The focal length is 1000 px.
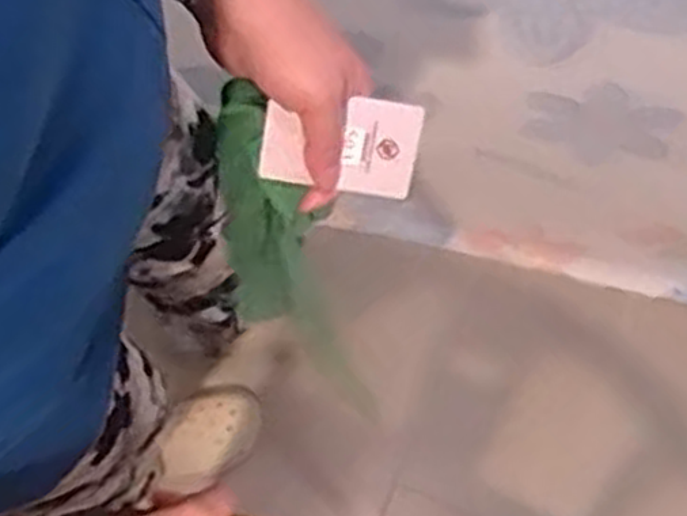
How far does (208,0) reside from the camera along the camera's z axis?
484 millimetres

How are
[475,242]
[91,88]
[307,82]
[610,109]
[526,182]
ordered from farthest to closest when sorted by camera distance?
1. [475,242]
2. [526,182]
3. [610,109]
4. [307,82]
5. [91,88]

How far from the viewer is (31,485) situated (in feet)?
2.00

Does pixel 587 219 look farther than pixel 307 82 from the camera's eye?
Yes

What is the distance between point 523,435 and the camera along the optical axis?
127.7 centimetres

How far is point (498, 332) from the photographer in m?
1.31

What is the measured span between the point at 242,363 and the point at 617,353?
1.589 ft

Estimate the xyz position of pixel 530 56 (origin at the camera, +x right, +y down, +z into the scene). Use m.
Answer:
(0.177, -0.192, 0.949)

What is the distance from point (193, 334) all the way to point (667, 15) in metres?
0.62

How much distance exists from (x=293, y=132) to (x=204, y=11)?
7.6 centimetres

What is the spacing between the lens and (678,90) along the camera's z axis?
95.6 cm

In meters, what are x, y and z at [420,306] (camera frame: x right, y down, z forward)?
(0.101, 0.063, 1.309)

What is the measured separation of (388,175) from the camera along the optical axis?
0.54 m

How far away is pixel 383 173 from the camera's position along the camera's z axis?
0.53 meters

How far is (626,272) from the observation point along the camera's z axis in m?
1.28

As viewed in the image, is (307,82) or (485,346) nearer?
(307,82)

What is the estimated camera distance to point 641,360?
1.29m

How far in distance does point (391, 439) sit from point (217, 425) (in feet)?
0.73

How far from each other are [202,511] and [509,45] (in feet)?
1.89

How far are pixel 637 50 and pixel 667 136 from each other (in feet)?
0.47

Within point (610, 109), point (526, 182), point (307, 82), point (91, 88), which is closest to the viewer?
point (91, 88)

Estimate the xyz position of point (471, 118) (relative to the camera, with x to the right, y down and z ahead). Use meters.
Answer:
(0.139, -0.151, 1.080)
